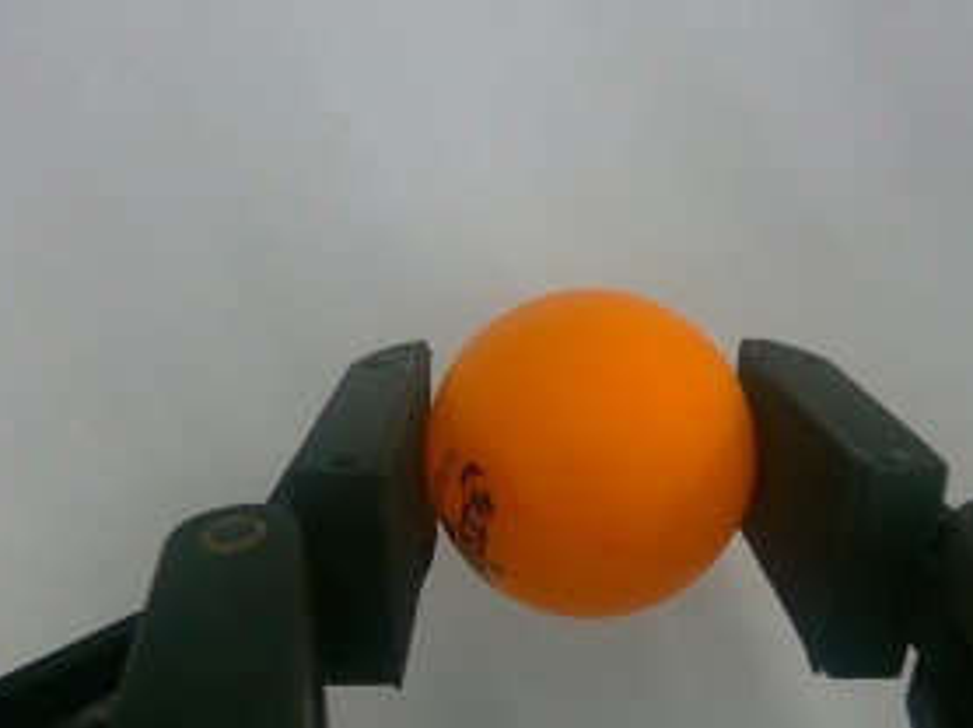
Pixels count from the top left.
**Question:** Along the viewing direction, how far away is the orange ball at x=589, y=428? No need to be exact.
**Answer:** Approx. 0.08 meters.

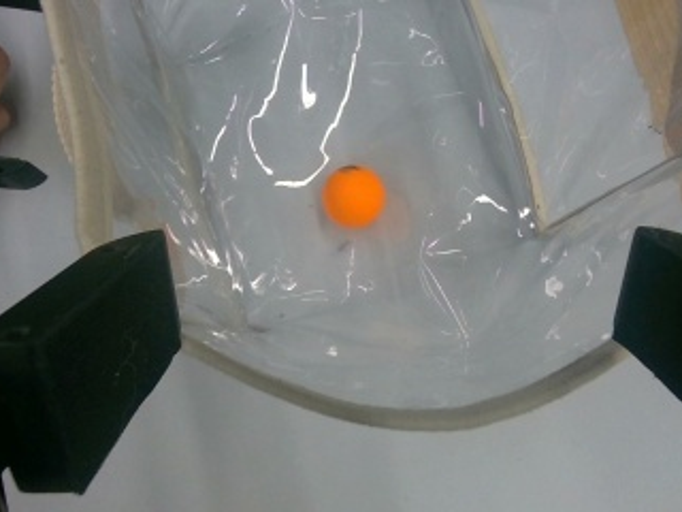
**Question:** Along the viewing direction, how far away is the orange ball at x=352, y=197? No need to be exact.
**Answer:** Approx. 0.30 meters.

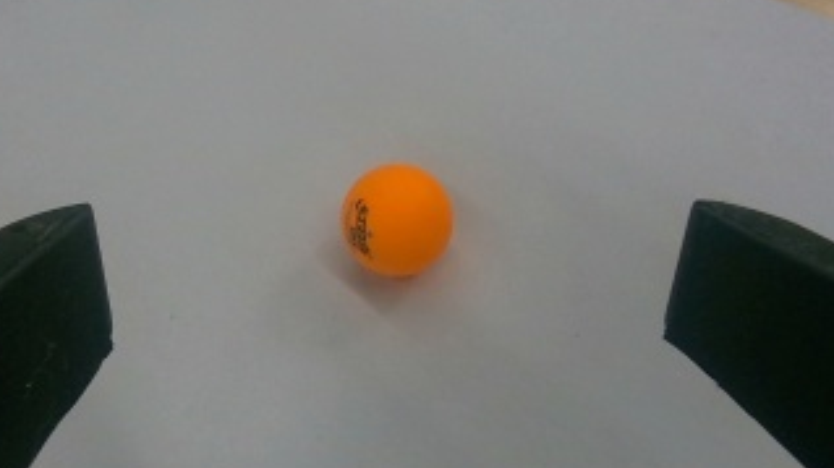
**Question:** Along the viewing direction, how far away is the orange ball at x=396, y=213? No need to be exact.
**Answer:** Approx. 0.19 meters.

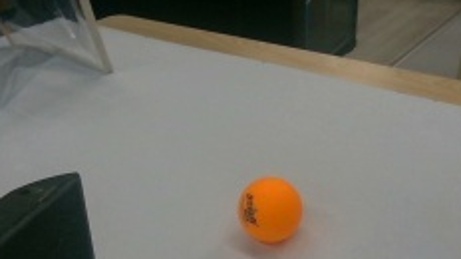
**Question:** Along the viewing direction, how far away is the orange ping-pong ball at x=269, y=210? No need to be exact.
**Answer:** Approx. 0.25 meters.

